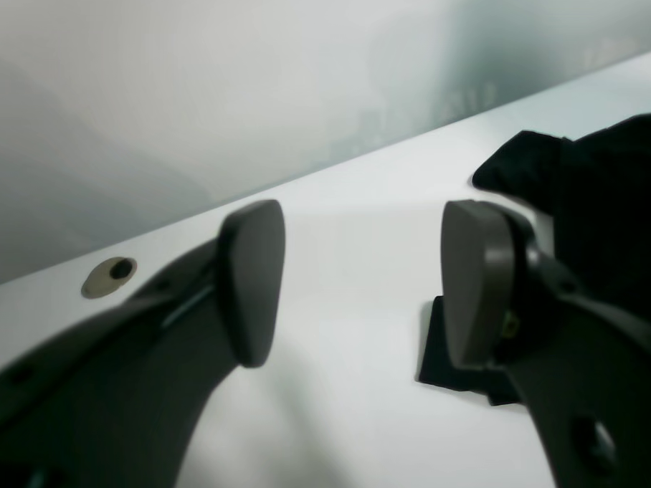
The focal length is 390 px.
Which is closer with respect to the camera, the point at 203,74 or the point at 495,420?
the point at 495,420

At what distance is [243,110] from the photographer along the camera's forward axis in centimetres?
57.8

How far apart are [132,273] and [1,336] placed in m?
0.158

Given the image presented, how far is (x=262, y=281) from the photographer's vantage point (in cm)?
10.4

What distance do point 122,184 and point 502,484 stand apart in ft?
2.006

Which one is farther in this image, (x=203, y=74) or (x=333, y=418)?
(x=203, y=74)

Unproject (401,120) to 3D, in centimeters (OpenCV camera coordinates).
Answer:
(12.2, -19.6, 61.1)

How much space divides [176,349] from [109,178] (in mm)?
613

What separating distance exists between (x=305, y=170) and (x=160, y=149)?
207 millimetres

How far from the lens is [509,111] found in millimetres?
506

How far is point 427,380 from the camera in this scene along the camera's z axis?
27.0 centimetres

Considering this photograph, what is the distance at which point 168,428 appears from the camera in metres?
0.077

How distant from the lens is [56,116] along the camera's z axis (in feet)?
1.831

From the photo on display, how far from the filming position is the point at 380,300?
0.339 meters

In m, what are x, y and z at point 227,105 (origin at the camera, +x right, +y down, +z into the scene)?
(-0.135, -0.195, 0.572)

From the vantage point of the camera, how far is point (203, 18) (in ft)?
1.685

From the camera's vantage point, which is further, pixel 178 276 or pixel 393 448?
pixel 393 448

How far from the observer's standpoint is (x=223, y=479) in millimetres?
270

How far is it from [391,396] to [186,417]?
21.6 cm

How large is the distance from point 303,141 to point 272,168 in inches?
2.50

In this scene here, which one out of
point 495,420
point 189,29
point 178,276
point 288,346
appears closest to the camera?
point 178,276

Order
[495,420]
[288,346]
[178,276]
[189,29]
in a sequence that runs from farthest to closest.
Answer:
[189,29], [288,346], [495,420], [178,276]

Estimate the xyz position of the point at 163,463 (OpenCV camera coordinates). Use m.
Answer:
(-0.030, 0.041, 0.076)
